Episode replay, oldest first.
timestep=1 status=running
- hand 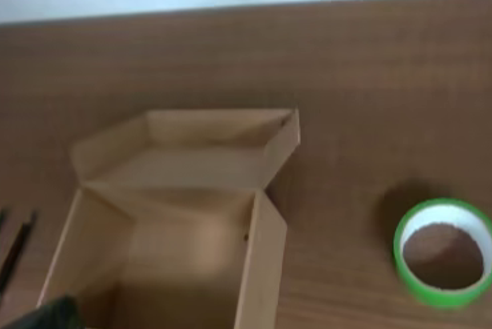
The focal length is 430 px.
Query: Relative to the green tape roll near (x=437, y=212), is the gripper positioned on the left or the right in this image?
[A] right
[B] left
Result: [B] left
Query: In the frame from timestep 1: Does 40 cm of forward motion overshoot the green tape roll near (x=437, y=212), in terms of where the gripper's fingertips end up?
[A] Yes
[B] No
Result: [A] Yes
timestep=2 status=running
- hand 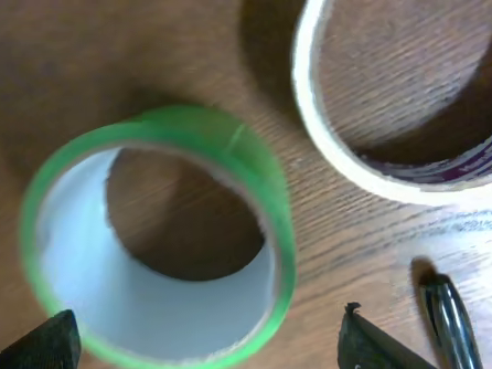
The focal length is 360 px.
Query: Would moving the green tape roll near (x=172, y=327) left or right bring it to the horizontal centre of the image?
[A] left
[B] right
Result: [B] right
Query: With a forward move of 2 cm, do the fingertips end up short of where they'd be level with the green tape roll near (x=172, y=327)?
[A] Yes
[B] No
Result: [A] Yes
